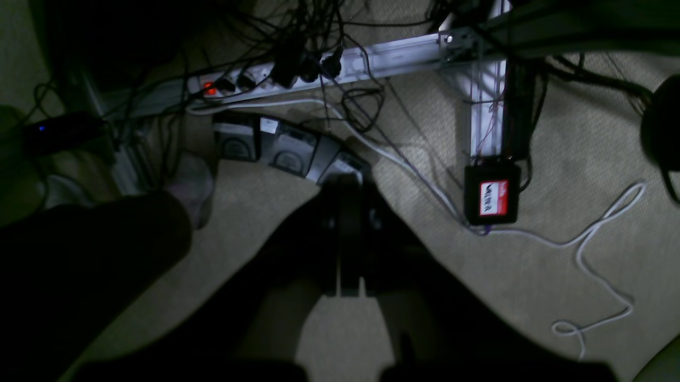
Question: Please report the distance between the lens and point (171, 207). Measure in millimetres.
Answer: Roughly 634 millimetres.

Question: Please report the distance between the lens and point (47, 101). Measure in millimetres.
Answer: Roughly 641 millimetres.

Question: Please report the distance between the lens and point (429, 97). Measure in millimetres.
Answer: Roughly 610 millimetres.

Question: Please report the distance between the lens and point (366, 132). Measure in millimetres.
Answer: Roughly 646 millimetres.

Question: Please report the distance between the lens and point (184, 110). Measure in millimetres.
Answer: Roughly 603 millimetres.

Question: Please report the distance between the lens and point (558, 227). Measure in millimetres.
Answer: Roughly 737 millimetres.

